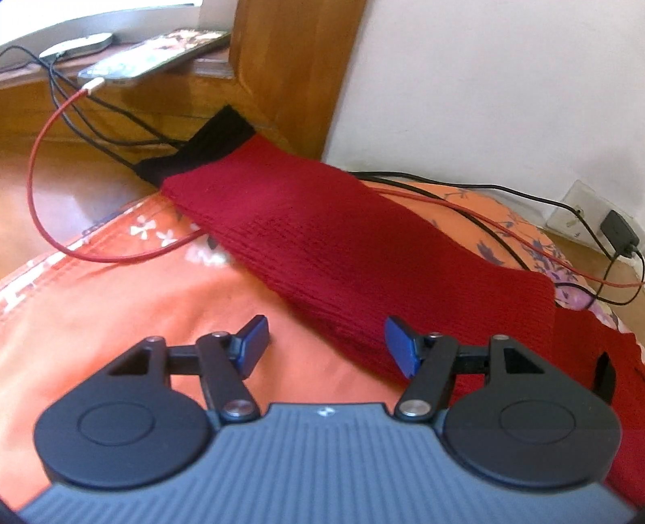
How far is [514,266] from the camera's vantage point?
263 millimetres

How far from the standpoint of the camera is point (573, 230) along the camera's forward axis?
13.82 inches

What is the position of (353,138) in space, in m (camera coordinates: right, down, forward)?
(0.031, -0.127, 0.292)

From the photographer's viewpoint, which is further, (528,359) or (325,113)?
(325,113)

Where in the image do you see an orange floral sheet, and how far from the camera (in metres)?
(132,290), 0.165 metres

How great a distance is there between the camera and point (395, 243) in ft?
0.686

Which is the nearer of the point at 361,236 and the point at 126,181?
the point at 361,236

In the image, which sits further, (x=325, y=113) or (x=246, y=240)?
(x=325, y=113)

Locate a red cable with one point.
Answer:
[31,204]

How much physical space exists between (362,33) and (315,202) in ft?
0.532

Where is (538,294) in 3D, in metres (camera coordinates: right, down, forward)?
(0.179, 0.029, 0.202)

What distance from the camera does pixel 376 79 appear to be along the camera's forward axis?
24.2 centimetres

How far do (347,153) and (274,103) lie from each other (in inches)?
3.76

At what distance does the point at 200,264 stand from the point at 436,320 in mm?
161

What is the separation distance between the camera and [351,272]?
0.191 meters

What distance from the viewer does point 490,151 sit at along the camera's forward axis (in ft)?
0.945

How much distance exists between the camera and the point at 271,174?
0.239 meters

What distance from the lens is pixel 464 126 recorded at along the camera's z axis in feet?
0.887

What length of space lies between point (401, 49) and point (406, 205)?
0.148 m
